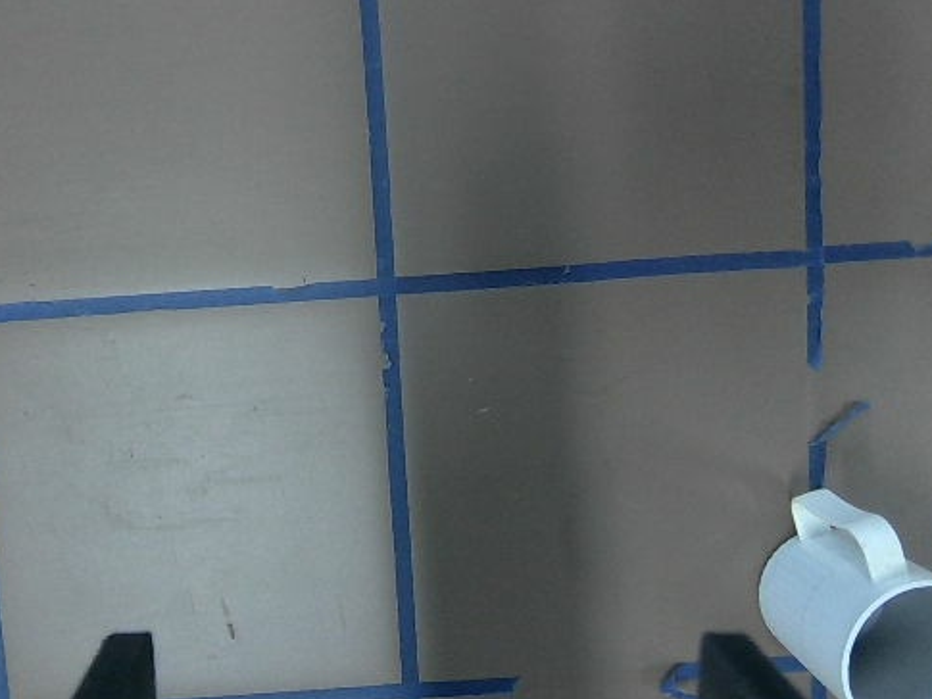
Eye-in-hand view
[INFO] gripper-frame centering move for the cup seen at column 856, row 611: right: 22.9 cm; down: 10.5 cm
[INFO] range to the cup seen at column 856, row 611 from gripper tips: 36.2 cm
